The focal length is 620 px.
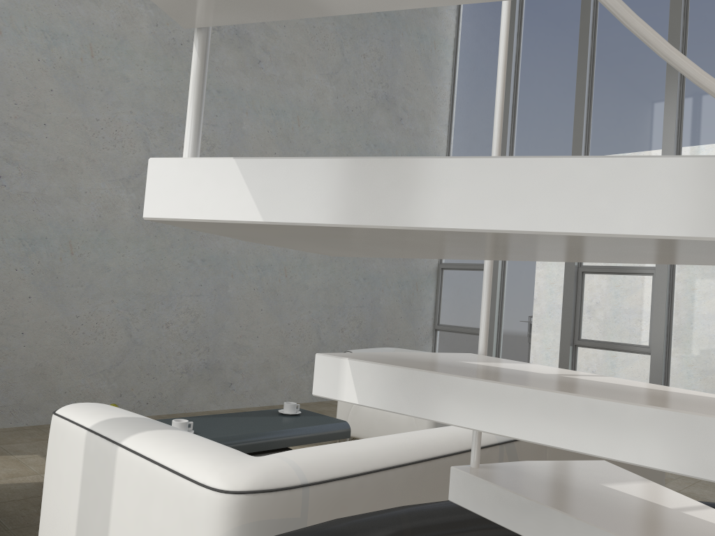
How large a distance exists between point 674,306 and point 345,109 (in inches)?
150

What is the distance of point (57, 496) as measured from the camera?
68.6 inches

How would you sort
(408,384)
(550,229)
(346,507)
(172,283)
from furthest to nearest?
(172,283) → (346,507) → (408,384) → (550,229)

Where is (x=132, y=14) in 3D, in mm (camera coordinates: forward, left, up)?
(4892, 1779, 2005)

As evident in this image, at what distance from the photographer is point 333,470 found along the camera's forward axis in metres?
1.41

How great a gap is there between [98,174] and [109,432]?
3.59 m

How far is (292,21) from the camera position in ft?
19.8

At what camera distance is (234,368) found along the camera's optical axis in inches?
222

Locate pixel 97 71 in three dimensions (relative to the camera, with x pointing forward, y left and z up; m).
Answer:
(4.70, 1.98, 1.49)

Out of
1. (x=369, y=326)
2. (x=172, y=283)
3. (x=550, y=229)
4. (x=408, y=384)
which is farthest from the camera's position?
(x=369, y=326)

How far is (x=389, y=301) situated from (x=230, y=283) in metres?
2.19

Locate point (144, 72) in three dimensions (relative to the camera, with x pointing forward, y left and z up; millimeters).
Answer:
(4976, 1709, 1574)

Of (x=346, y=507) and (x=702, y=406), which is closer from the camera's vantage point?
(x=702, y=406)

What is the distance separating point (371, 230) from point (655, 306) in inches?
239

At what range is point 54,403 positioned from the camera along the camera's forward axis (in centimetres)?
454

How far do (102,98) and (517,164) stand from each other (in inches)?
193

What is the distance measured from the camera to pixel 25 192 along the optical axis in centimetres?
436

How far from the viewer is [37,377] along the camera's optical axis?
175 inches

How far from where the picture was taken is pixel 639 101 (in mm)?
6282

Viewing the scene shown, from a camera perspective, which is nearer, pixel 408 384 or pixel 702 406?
pixel 702 406

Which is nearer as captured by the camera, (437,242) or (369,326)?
(437,242)

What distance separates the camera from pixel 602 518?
0.87 metres

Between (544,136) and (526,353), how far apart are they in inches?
96.4
